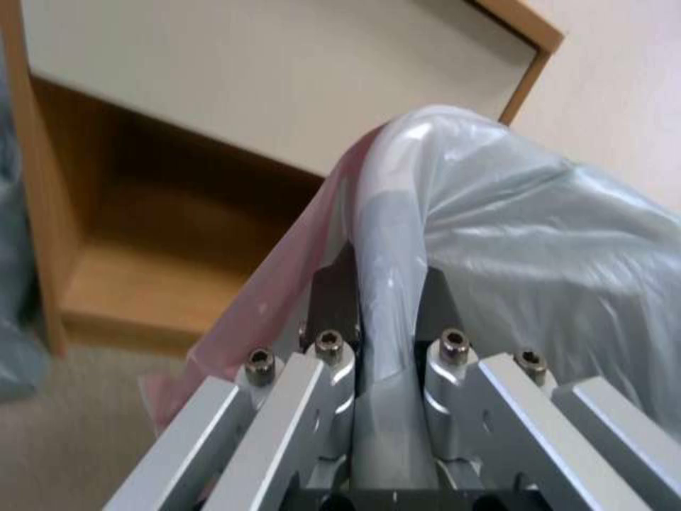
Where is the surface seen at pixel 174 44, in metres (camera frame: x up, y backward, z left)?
(0.111, -0.240, 0.117)

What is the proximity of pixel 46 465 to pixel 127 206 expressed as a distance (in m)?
0.24

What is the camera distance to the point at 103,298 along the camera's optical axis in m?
0.39

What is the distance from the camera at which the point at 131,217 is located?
1.531ft

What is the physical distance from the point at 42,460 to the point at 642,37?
1141 millimetres

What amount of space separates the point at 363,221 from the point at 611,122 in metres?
1.01

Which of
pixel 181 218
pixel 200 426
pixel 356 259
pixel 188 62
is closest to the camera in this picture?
pixel 200 426

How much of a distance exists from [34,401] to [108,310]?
0.10 m

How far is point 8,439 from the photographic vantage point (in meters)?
0.35

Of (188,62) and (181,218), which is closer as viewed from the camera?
(188,62)

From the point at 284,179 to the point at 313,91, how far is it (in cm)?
39.5

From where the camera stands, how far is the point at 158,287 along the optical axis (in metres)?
0.43

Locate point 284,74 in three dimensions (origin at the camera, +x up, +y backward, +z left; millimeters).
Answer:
(106, -267, 45)

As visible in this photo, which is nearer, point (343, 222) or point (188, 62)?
point (343, 222)

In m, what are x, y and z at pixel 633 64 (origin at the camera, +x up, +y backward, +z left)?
(0.322, -0.765, -0.653)

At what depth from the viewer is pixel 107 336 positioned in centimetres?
40.2

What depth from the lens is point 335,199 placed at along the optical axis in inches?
5.74

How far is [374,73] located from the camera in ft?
0.92

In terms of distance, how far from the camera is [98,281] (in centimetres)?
40.1

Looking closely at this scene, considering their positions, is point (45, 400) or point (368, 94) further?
point (45, 400)

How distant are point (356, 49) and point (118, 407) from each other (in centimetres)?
39.7

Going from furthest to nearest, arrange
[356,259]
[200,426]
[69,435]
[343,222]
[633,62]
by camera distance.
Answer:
[633,62]
[69,435]
[343,222]
[356,259]
[200,426]

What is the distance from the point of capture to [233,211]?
0.56m
